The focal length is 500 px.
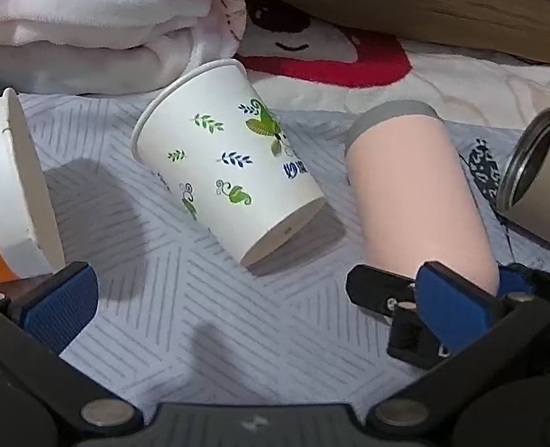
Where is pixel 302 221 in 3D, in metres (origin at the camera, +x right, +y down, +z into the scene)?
(0.013, -0.001, 0.231)

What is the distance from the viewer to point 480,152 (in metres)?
0.33

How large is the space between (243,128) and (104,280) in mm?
96

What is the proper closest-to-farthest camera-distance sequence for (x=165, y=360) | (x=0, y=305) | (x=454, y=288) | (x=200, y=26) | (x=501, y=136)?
(x=0, y=305) → (x=454, y=288) → (x=165, y=360) → (x=200, y=26) → (x=501, y=136)

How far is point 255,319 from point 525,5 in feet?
1.22

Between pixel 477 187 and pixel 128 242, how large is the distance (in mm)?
223

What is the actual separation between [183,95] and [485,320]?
0.16 metres

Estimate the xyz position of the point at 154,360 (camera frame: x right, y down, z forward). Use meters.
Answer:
(-0.052, 0.061, 0.213)

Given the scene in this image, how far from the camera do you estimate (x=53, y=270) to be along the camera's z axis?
0.18m

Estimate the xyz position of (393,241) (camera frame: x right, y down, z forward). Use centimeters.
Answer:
(5.4, 0.9, 22.4)

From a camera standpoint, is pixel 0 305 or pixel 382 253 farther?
pixel 382 253

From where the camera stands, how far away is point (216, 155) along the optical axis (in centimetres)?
21.4

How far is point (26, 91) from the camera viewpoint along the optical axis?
263mm

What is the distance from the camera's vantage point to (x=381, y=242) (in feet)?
0.75

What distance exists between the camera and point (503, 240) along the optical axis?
0.971 feet

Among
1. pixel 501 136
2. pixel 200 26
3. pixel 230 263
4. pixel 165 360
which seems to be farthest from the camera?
pixel 501 136

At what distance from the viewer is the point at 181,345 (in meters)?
0.22

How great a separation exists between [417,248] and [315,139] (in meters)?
0.11

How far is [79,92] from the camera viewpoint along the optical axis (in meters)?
0.27

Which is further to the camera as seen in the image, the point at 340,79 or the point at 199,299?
the point at 340,79

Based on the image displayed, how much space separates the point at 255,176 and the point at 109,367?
0.345ft

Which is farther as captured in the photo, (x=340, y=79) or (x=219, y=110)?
(x=340, y=79)

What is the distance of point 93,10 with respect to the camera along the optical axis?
22.2cm
